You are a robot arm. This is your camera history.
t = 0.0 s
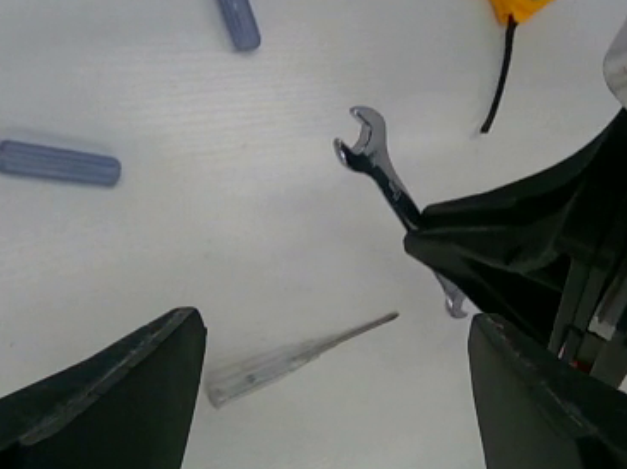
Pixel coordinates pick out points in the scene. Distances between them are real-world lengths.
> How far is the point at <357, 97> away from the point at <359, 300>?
4.8in
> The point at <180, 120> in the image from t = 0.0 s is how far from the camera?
13.5in
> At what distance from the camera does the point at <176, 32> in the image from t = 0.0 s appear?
13.3in
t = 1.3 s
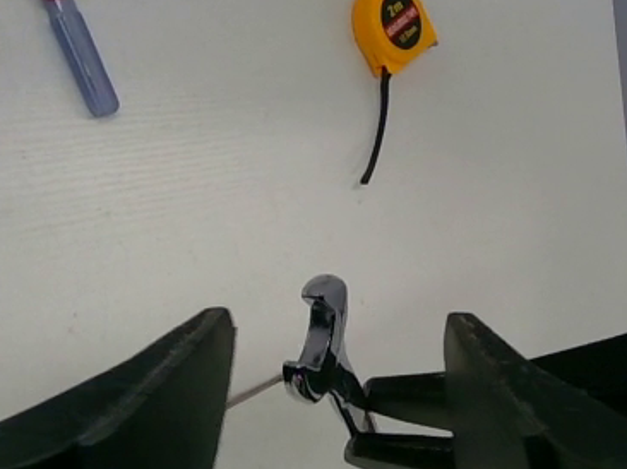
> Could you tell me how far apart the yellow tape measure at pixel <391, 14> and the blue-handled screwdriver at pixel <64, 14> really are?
8.3in
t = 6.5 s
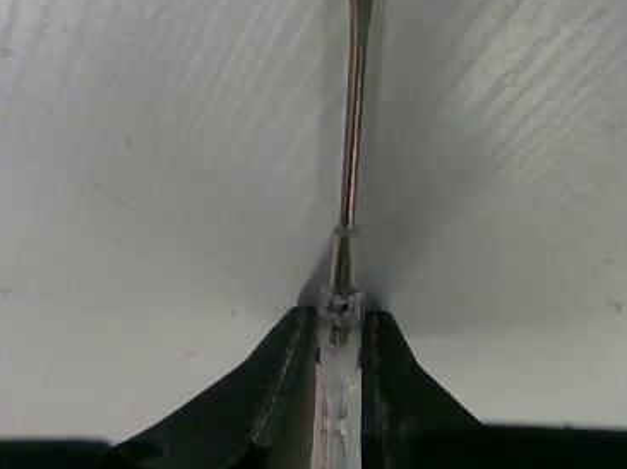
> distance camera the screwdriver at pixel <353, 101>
4.4in
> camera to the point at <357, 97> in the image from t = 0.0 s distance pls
15.6in
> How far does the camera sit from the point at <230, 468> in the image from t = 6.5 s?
2.4in
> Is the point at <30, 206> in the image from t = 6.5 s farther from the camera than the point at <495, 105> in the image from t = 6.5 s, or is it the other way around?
The point at <30, 206> in the image from t = 6.5 s
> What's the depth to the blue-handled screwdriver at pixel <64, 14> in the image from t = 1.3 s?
13.0in
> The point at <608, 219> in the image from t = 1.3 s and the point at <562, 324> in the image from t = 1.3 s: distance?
5.2in
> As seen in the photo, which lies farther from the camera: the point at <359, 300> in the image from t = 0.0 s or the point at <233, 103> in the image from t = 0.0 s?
The point at <359, 300> in the image from t = 0.0 s
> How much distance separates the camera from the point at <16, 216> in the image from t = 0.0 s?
12.1in
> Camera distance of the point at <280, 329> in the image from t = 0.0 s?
15.1in
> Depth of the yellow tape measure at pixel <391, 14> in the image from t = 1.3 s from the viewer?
17.6in
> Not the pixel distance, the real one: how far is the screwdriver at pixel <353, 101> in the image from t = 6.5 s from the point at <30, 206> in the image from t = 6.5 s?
2.6in
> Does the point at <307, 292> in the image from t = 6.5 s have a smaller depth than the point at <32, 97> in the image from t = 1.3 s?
Yes
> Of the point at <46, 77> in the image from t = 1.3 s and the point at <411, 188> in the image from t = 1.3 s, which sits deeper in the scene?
The point at <411, 188> in the image from t = 1.3 s
